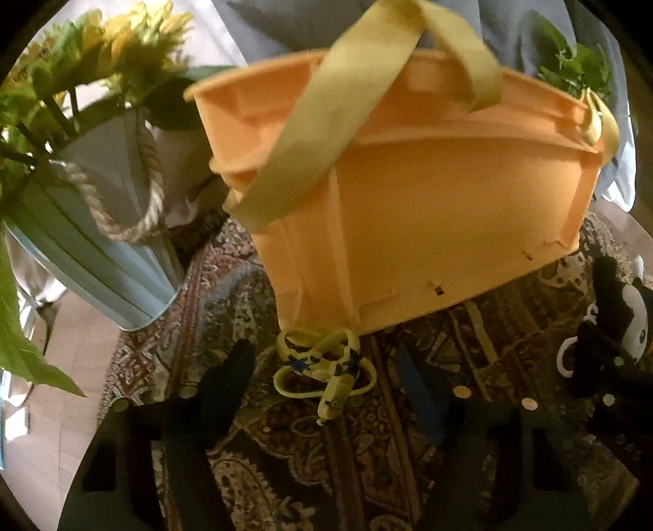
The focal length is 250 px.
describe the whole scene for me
An orange plastic bin with a yellow fabric strap sits tilted on a dark patterned rug, with a looped yellow cord with dark markings in front of it. To the left is a grey-blue bucket with a rope handle and yellow flowers, and at the right edge there's a black and white plush-looking item. Grey and white fabric is behind the bin, and black gripper parts show at the bottom.
For the log: distance between the surface at <347, 442> and the surface at <503, 167>?
approximately 15.8 centimetres
camera to the orange plastic basket at <429, 204> distance pls
approximately 10.1 centimetres
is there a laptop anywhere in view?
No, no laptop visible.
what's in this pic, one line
A wrist or gripper camera view of an orange plastic bin with a yellow strap on a patterned rug, with a yellow patterned cord in front and a bucket of yellow flowers to the left.
Need the closer of the patterned rug at <229, 294> and the surface at <393, 420> to the camera.
the surface at <393, 420>
how far the patterned rug at <229, 294> from the orange plastic basket at <429, 204>
approximately 16.1 centimetres
